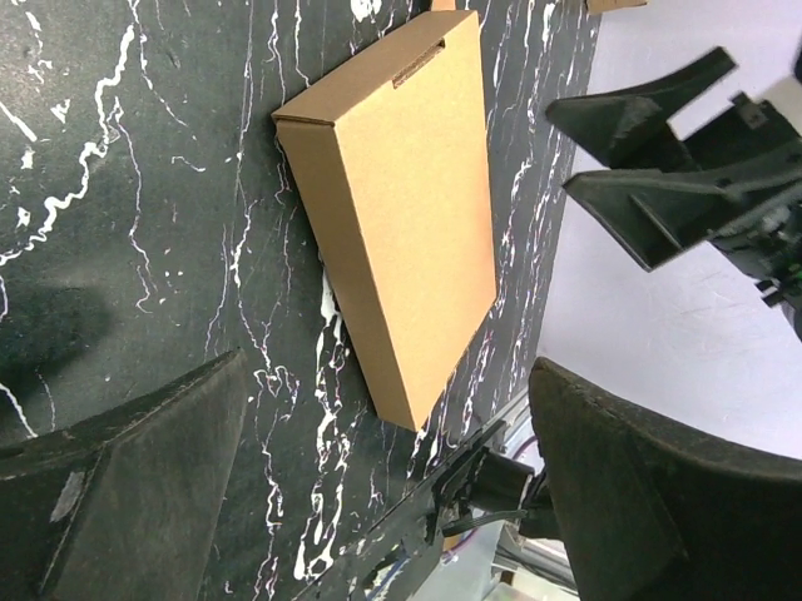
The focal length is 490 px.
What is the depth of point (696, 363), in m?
0.676
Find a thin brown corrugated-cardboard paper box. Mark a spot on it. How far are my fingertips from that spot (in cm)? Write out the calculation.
Where the fingertips would meet: pixel (385, 366), depth ≈ 14.9 cm
Thin brown corrugated-cardboard paper box: pixel (382, 140), depth ≈ 20.0 cm
Forward = object depth − fingertip depth = 20.0 − 14.9 = 5.1 cm
Right of the fingertips ≈ -0.2 cm
Down from the fingertips ≈ -8.5 cm
Straight-line distance = √(forward² + right² + down²) = √(5.1² + (-0.2)² + (-8.5)²) = 9.9 cm
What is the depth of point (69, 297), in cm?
13.8
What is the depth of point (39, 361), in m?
0.135
